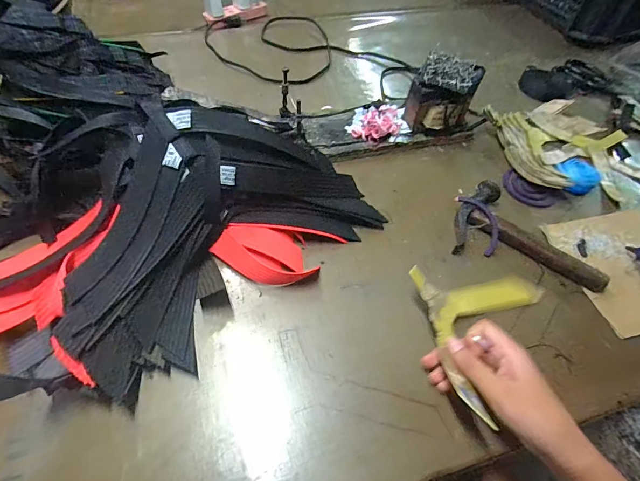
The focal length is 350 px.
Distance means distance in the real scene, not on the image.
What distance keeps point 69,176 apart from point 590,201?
0.699 m

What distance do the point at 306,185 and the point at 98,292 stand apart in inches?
9.84

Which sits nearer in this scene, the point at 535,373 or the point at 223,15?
the point at 535,373

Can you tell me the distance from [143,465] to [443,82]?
55.9 cm

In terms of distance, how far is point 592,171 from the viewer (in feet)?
1.700

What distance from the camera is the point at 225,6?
31.33 inches

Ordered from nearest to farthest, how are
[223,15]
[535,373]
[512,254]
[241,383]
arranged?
[535,373], [241,383], [512,254], [223,15]

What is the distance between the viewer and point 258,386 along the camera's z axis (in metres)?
0.345

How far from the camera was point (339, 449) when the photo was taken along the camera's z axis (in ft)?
1.038

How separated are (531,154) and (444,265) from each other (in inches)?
10.67

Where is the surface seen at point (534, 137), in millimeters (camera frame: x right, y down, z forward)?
(354, -169, 575)

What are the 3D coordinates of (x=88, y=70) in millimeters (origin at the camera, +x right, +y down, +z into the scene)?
(-348, -255, 523)

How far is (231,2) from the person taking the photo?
802mm

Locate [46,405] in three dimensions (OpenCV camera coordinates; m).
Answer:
(-0.254, 0.153, 0.324)

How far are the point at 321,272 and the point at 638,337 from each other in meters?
0.362

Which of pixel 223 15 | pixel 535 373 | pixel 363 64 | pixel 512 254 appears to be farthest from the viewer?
pixel 223 15

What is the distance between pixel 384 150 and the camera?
0.545 metres

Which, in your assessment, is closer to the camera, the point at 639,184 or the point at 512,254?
the point at 512,254

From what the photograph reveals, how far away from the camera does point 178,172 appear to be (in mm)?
376

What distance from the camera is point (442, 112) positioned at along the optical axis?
51.6 cm

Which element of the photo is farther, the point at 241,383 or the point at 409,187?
the point at 409,187

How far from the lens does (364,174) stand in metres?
0.526

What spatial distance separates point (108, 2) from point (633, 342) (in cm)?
123.1
